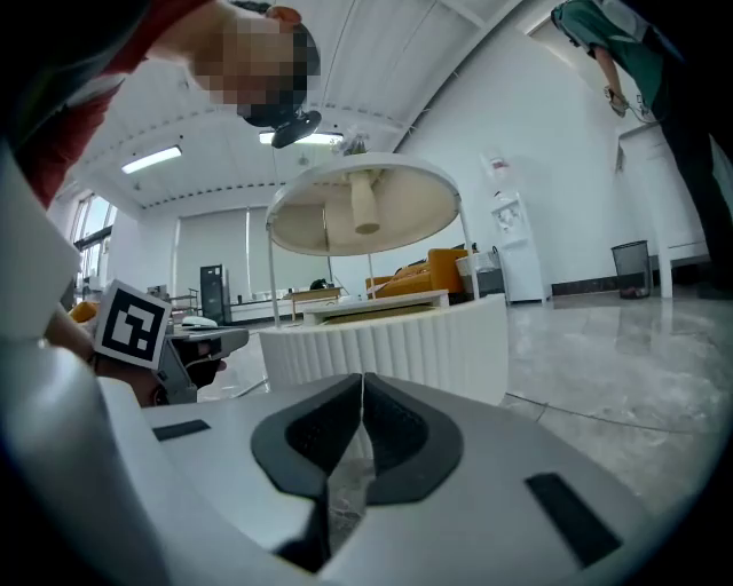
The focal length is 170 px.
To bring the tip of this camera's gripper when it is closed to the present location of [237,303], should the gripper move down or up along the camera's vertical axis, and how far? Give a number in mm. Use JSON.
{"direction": "down", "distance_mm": 149}

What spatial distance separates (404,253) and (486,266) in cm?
183.2

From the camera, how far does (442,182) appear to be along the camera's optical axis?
1.092 feet

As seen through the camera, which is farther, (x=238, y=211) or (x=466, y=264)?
(x=238, y=211)

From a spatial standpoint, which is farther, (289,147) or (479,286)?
(289,147)

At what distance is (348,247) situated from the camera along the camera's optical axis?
69.0 cm

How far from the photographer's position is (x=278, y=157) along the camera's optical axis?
2390mm

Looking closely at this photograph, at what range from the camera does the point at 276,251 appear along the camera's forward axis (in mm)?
3328

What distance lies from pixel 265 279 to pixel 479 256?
3.583 meters

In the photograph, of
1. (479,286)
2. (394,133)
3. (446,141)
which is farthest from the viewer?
(394,133)

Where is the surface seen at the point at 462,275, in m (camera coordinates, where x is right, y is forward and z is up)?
(0.751, 1.267, 0.145)

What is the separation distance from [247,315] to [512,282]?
3.834 m

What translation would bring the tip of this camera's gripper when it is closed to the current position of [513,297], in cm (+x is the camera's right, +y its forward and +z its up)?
(109.0, 95.2, 2.8)

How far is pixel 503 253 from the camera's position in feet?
3.606

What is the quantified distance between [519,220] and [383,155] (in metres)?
1.287

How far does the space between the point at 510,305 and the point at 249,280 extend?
4026 millimetres

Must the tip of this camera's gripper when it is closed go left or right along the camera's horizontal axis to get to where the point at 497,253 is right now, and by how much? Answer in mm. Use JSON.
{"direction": "right", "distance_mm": 1023}

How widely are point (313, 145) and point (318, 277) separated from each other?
8.248 ft

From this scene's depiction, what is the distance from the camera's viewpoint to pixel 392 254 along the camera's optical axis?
3.205 m

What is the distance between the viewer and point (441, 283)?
1384mm

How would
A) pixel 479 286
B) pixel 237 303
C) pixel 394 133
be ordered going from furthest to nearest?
pixel 237 303
pixel 394 133
pixel 479 286

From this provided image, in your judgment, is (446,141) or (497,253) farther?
(446,141)

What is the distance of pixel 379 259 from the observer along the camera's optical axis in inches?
144.70

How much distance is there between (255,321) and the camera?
116.15 inches

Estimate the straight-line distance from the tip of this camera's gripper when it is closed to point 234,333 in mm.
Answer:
205

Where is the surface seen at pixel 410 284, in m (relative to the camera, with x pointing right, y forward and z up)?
(0.434, 1.702, 0.092)

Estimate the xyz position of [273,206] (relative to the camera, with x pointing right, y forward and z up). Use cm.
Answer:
(-20.9, 33.4, 19.4)
